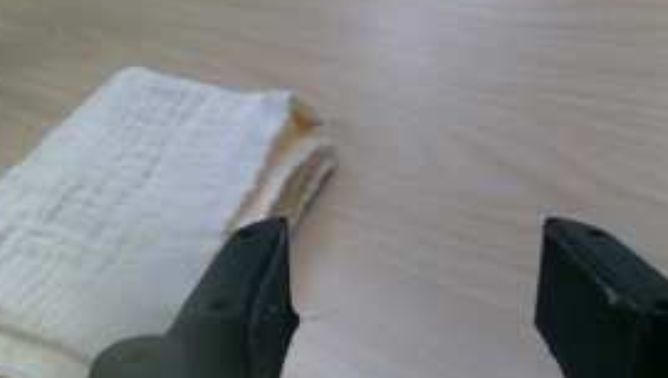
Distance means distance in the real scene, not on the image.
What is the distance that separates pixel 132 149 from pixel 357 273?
0.369 feet

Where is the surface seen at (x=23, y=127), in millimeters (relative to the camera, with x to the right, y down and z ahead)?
(-178, -35, 322)

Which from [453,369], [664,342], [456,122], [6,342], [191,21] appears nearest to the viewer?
[664,342]

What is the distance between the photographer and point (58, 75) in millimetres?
354

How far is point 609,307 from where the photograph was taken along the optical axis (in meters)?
0.072

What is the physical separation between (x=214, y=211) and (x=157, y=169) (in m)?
0.041

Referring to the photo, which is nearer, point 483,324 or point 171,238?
point 483,324

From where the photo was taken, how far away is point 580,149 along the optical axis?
0.688 ft

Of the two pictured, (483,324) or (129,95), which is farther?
(129,95)

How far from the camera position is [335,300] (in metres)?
0.191

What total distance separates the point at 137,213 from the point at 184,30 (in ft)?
0.588

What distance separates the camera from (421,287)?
18.6 centimetres

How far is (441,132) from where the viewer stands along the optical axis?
0.772 ft

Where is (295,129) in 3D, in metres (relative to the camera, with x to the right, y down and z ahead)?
(-0.015, -0.023, 0.218)

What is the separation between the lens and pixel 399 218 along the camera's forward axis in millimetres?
209

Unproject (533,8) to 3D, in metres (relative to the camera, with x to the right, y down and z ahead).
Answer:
(0.105, -0.094, 0.281)

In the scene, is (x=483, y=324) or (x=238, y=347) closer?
(x=238, y=347)

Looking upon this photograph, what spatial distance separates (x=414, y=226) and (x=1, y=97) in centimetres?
29.0

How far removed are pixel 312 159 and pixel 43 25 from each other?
0.973 ft

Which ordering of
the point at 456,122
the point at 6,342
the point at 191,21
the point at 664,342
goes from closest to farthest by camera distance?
the point at 664,342
the point at 6,342
the point at 456,122
the point at 191,21

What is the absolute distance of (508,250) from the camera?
0.187 m

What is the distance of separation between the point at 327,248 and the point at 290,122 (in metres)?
0.052

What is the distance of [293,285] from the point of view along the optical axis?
0.657 ft
